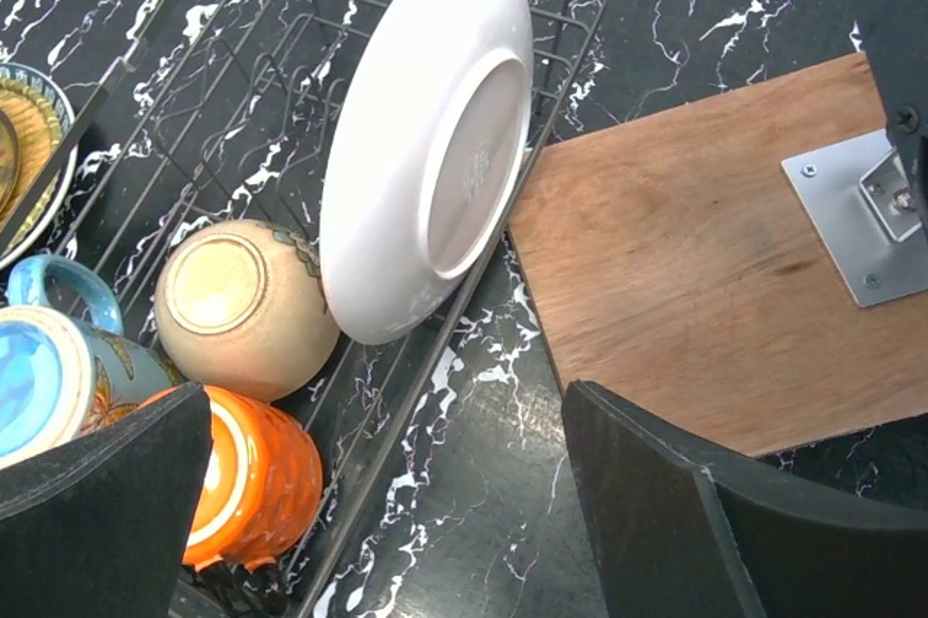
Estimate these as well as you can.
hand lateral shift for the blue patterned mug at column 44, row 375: Left by 158 mm
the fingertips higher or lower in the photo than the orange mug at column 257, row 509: Higher
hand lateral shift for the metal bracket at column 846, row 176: Right by 273 mm
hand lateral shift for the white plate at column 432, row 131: Right by 18 mm
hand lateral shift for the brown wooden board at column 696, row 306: Right by 180 mm
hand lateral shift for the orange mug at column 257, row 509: Left by 61 mm
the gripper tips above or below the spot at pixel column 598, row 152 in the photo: Below
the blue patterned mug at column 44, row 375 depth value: 285 mm
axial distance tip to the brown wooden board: 155 mm
